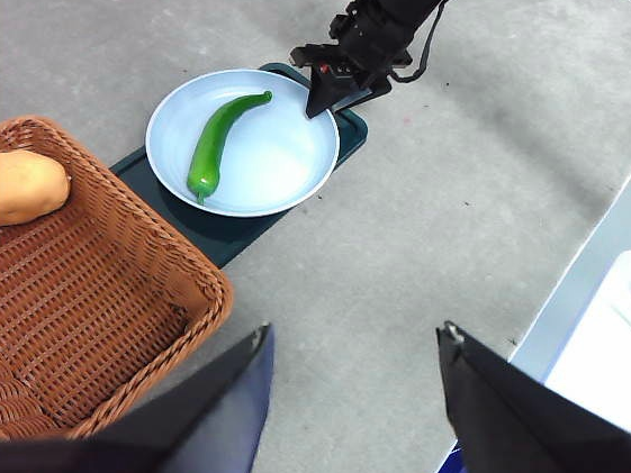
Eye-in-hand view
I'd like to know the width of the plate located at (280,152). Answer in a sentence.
It measures about 20.3 cm.
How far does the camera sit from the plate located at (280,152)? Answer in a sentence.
The camera is 57.8 cm from the plate located at (280,152).
